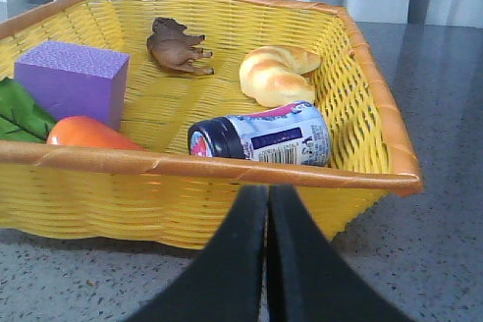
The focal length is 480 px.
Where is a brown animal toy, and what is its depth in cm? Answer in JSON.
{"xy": [173, 47], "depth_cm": 48.9}
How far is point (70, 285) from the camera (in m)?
0.250
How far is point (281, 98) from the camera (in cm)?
41.0
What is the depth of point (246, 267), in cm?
7.7
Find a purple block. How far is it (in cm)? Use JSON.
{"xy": [75, 80], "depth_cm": 31.4}
